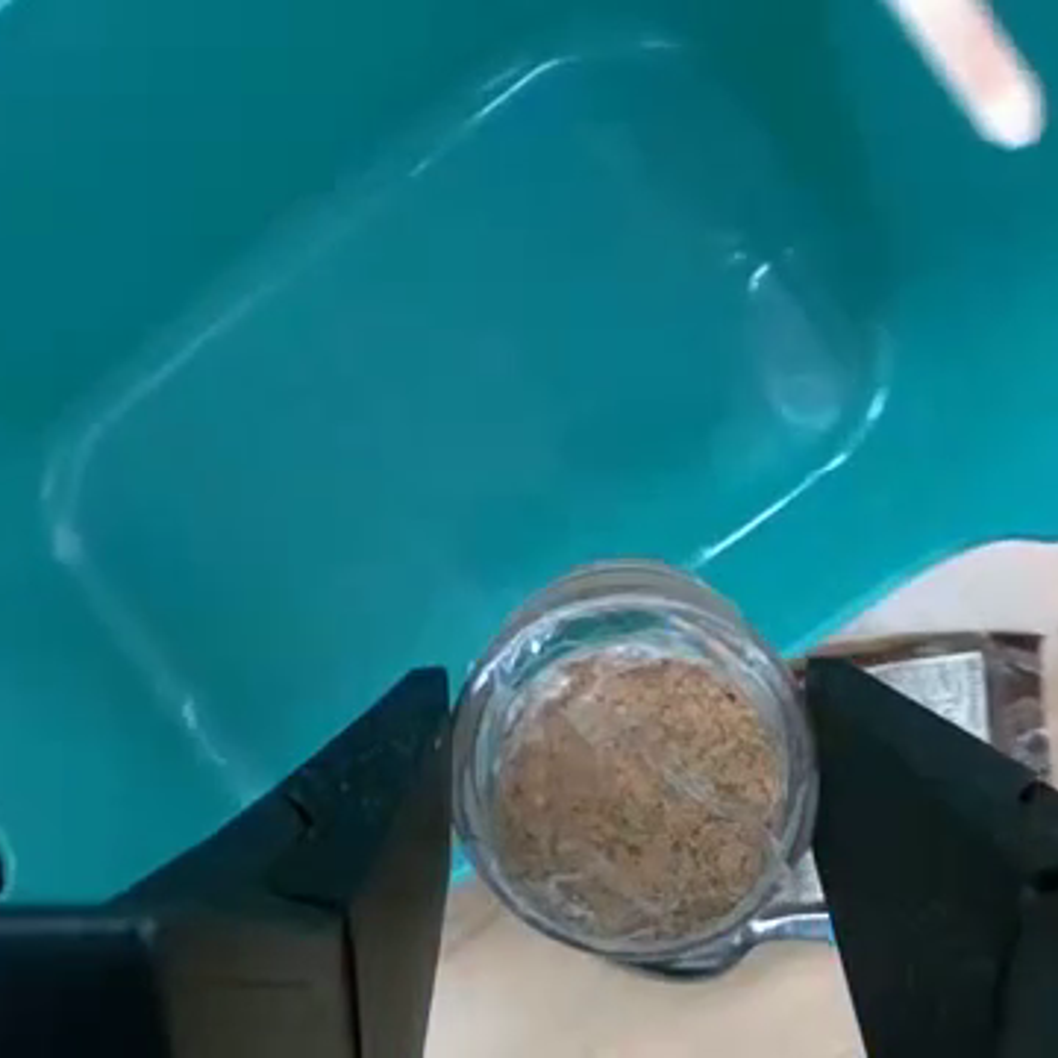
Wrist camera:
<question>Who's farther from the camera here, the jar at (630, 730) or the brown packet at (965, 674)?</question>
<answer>It's the brown packet.</answer>
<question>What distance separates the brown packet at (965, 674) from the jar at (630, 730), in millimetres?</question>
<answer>I'd say 208 millimetres.</answer>
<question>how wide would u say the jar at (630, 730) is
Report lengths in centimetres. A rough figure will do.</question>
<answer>The jar at (630, 730): about 4 centimetres.</answer>
